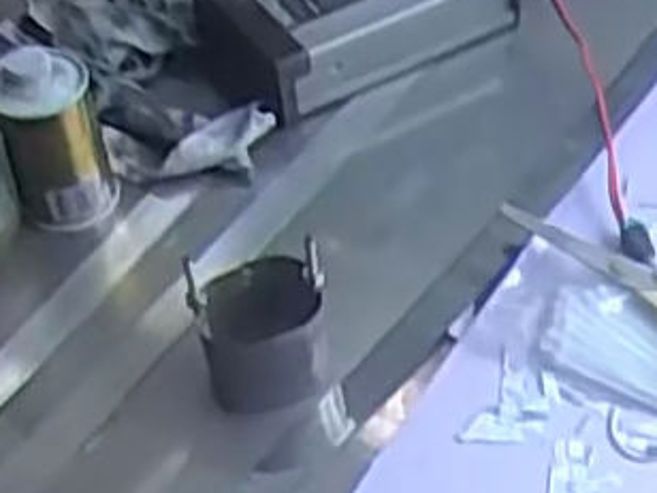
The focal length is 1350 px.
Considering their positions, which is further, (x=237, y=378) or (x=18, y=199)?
(x=18, y=199)

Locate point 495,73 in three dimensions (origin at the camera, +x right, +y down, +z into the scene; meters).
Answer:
(0.113, -0.117, 0.907)

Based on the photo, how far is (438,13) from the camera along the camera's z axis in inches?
34.44

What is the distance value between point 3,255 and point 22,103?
0.09 m

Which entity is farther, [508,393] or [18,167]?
[18,167]

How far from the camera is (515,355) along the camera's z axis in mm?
688

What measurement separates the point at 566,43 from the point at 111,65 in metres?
0.30

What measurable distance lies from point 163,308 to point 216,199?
0.244 feet

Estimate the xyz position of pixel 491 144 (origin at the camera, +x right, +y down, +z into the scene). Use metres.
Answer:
(0.100, -0.063, 0.826)

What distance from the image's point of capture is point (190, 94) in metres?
0.91

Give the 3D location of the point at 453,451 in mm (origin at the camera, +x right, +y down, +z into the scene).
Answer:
(61, 100, 654)

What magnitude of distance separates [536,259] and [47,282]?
28.5 centimetres

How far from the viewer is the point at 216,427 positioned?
69.0 centimetres

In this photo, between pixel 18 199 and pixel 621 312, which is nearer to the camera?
pixel 621 312

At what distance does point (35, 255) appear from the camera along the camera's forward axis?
79.7cm

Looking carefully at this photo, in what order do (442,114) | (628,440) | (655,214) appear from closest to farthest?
1. (628,440)
2. (655,214)
3. (442,114)

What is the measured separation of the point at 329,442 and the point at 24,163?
231 mm

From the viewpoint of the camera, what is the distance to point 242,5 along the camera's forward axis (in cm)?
87.3

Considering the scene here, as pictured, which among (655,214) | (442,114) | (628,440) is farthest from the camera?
(442,114)

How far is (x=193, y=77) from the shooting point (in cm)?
90.6

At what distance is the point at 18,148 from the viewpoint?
30.11 inches

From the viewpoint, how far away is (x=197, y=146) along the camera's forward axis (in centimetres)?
81.9
